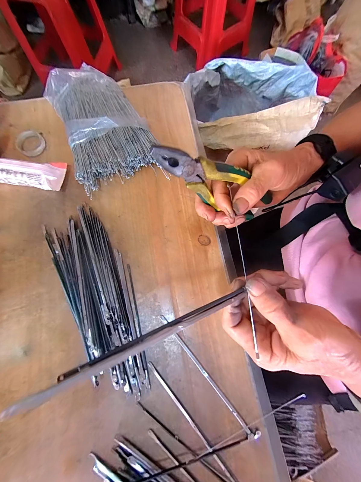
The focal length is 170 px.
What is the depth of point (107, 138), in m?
0.285
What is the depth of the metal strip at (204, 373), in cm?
23.6
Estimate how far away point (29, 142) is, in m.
0.307
